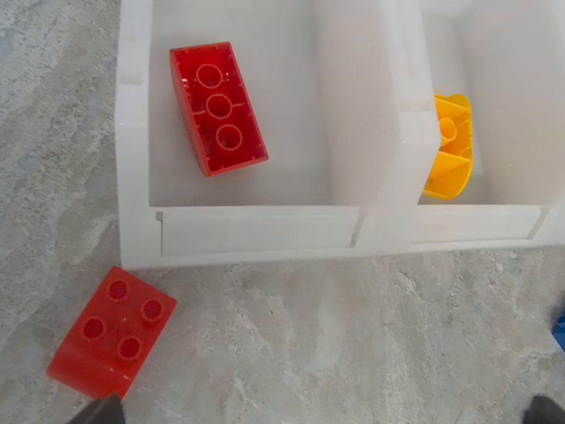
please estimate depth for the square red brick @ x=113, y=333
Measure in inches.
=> 7.3
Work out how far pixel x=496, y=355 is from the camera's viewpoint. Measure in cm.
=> 25.7
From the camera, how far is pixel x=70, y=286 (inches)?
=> 8.0
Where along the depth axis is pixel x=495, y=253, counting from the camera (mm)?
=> 273
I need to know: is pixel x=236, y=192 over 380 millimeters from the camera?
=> no
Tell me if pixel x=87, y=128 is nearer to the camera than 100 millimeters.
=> no
